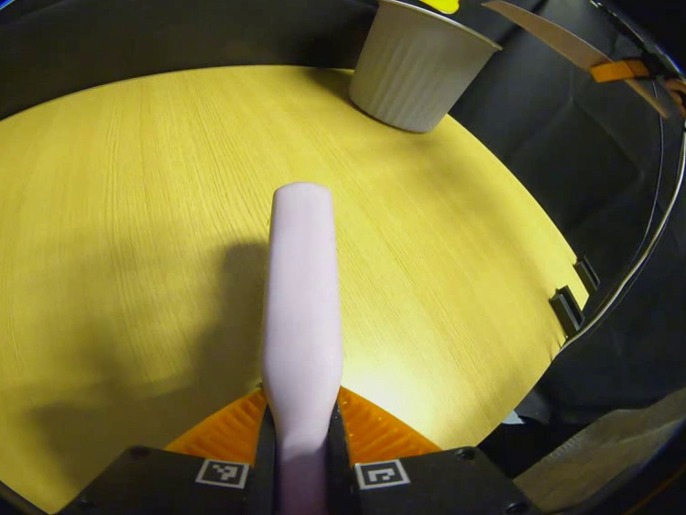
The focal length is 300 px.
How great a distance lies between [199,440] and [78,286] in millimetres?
147

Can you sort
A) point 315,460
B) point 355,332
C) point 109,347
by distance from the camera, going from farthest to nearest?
point 355,332
point 109,347
point 315,460

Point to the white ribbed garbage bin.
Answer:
(419, 68)

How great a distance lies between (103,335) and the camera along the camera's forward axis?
129 mm

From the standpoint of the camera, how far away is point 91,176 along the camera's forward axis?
0.161 meters

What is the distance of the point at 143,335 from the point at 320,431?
0.125m

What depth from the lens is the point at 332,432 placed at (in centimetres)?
9.0

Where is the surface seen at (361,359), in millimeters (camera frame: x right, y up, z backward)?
(14, -76, -184)

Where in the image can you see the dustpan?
(542, 27)

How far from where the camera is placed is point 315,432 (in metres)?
0.087

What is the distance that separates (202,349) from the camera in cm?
15.1

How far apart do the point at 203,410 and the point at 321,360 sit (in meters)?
0.101

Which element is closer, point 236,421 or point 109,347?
point 236,421

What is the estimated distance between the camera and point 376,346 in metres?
0.191

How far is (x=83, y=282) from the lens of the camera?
13.5 cm

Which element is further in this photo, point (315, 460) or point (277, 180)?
point (277, 180)

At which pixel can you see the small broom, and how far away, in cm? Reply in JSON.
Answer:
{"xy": [302, 287], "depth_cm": 10.7}

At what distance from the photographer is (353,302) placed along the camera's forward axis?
7.88 inches

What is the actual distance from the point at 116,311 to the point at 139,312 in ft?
0.054

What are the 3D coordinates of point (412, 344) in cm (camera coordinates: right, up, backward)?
(5.2, -7.1, -20.2)
